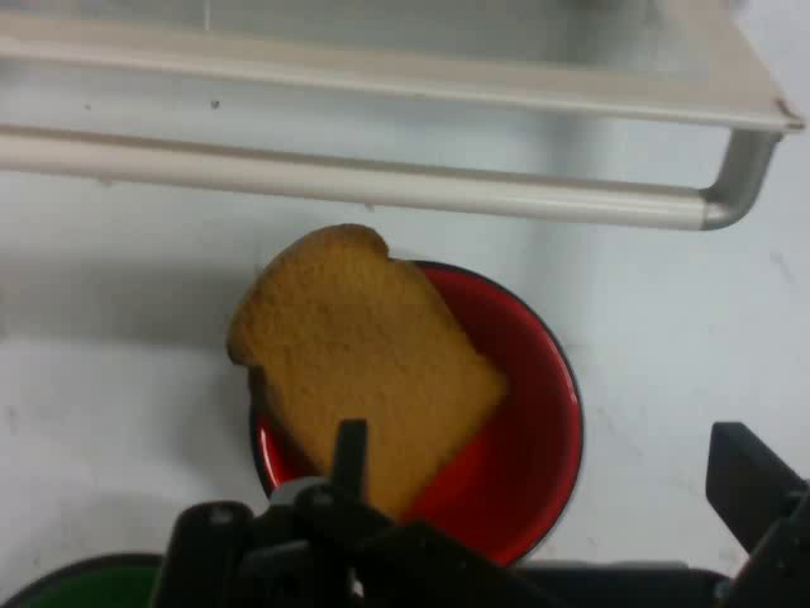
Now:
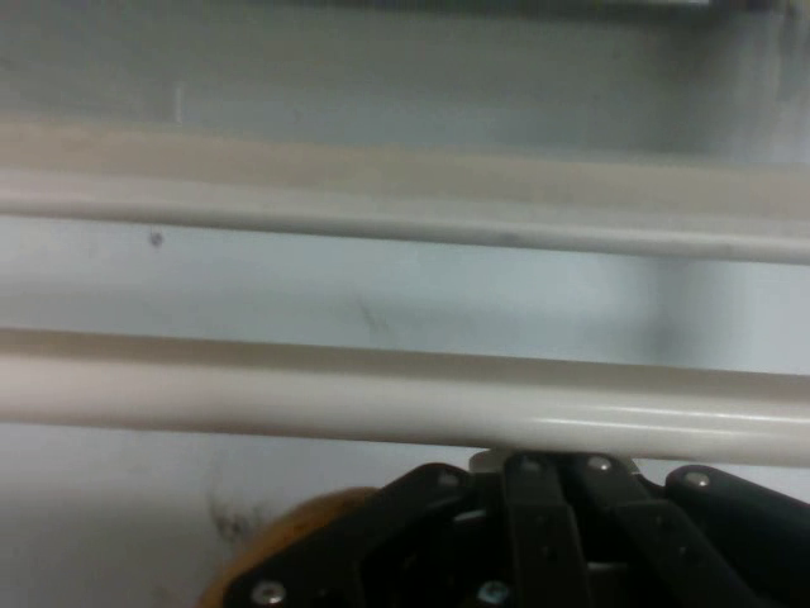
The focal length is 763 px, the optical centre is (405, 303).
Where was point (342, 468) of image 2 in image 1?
hidden
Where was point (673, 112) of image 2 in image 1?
[577, 31]
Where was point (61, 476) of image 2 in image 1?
[160, 248]
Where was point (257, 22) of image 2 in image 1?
out of view
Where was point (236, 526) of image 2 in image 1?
hidden
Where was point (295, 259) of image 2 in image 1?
[309, 121]
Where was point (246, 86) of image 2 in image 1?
out of view
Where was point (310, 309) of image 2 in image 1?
[319, 154]
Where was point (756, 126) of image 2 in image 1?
[633, 43]
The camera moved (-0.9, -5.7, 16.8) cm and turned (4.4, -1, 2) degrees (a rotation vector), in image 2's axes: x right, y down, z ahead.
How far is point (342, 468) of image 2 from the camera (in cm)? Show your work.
In image 1: hidden, so can't triangulate
Depth ~ 29.3 cm
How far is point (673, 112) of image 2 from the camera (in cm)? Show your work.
In image 1: (577, 31)
Lens distortion: small
With the camera's turn undone = (577, 31) rotated by (-4.4, 1, -2) degrees = (578, 89)
Shift in x = 578 - 673 = -95 px
Pixels from centre = 578 - 405 = 173 px
Depth = (focal length * move right - pixels from centre * move ahead) / shift = (763 * (-0.9) - 173 * 16.8) / (-95) = (-686.7 - 2906.4) / (-95) = -3593.1 / (-95) = 37.8 cm
